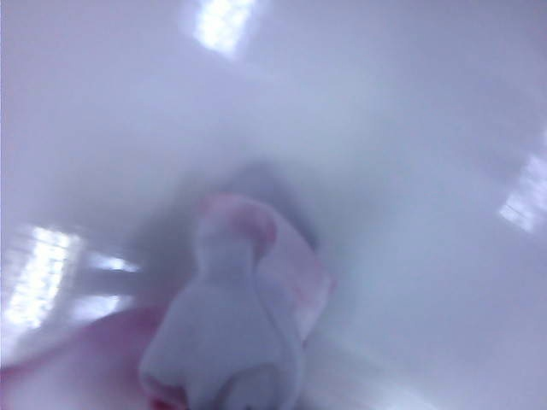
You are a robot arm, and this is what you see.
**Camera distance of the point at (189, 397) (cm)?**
Somewhere near 9.8 cm.

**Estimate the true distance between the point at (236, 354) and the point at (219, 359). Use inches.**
Roughly 0.2 in in a straight line.

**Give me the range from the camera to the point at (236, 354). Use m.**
The camera is 0.101 m from the point at (236, 354).

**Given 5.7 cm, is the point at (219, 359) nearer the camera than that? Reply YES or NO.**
NO

